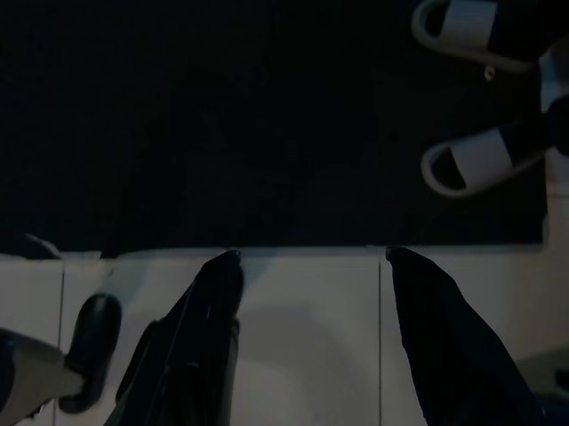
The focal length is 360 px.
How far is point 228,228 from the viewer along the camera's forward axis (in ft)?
2.143

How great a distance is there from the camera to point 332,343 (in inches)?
25.71

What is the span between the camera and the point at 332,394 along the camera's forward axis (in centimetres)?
64.3

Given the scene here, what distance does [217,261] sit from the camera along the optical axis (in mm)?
100

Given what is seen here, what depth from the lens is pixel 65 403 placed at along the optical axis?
567 millimetres

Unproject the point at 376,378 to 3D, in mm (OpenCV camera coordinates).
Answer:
(167, 314, 653)

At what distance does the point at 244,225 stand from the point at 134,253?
0.659 feet

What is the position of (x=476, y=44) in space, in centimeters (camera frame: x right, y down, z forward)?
(38.3, -32.6, 71.1)

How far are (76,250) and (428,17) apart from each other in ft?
2.665

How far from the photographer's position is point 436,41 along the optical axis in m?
0.721

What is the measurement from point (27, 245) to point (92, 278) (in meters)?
0.129

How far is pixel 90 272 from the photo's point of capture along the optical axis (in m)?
0.620

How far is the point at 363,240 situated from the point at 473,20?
478 mm

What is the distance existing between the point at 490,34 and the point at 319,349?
2.259 feet

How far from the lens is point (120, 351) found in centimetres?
60.5

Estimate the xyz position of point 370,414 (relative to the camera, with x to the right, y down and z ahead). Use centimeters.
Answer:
(15.4, 37.6, 64.5)

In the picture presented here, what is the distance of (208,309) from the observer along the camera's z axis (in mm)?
77
